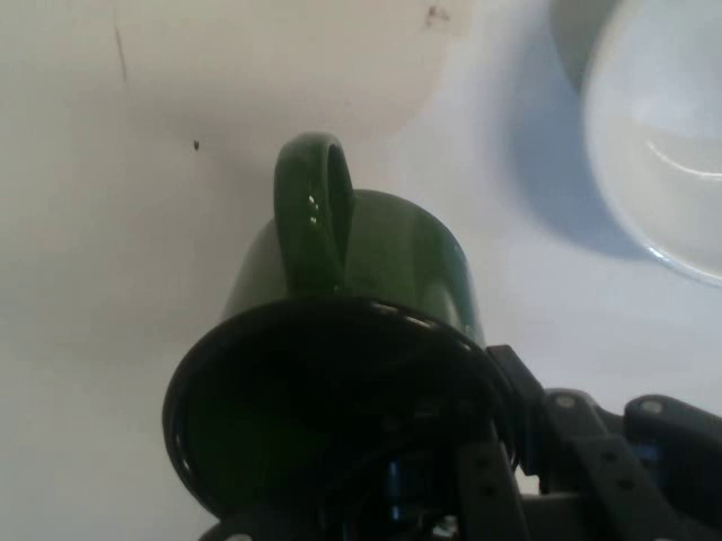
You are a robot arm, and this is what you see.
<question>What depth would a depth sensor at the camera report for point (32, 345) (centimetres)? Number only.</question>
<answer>38.9</answer>
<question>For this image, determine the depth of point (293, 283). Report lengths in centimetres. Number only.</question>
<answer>14.5</answer>
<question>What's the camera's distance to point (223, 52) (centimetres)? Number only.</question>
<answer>32.1</answer>
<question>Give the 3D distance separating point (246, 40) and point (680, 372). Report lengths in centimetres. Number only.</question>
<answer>26.9</answer>
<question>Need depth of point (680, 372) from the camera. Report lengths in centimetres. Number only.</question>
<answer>34.9</answer>
